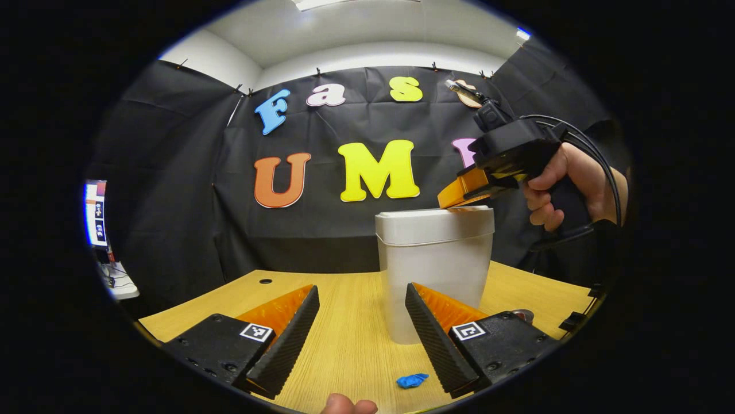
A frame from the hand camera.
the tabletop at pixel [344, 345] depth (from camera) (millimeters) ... 253
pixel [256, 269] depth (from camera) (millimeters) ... 715
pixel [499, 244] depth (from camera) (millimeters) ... 683
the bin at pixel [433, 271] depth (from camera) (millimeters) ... 226
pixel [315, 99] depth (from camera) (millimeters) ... 795
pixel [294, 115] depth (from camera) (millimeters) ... 789
